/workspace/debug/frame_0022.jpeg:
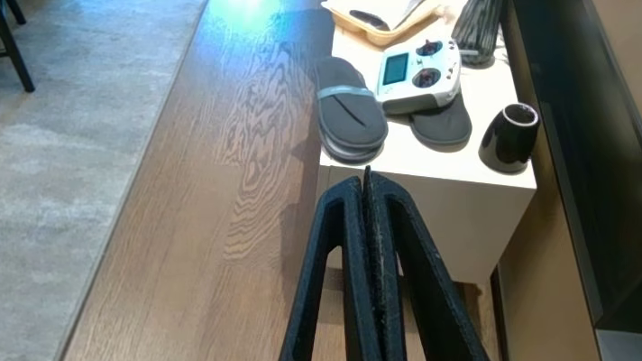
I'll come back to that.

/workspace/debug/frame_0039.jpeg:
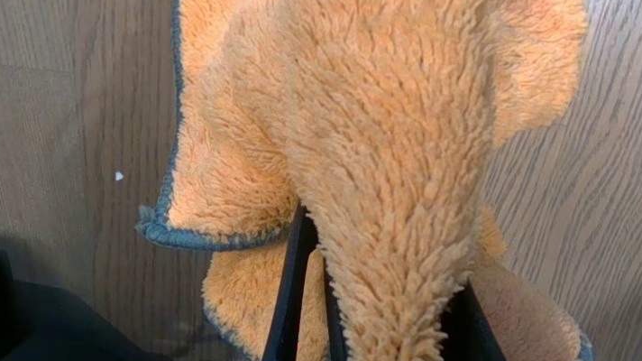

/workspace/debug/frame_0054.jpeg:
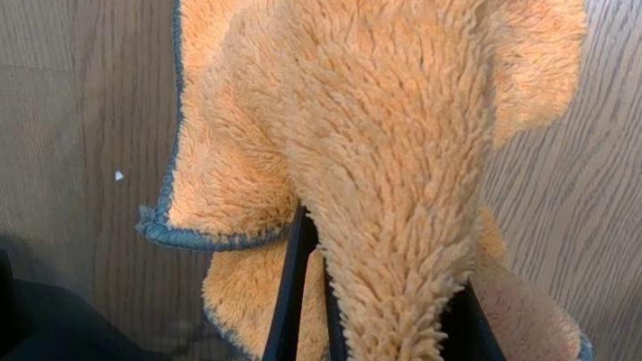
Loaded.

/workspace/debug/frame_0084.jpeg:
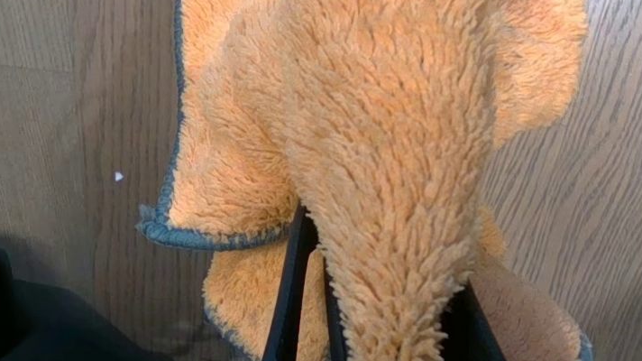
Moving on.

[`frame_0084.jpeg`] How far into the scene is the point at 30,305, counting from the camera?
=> 54 cm
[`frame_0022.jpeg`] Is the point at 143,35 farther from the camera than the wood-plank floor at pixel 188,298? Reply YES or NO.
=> YES
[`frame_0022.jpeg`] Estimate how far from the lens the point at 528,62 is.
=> 127 cm
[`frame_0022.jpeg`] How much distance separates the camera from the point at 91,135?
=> 157 cm
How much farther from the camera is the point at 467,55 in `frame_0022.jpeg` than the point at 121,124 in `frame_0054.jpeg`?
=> 78 cm
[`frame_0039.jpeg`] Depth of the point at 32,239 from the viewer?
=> 51 cm
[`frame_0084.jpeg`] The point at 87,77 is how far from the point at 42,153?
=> 8 cm
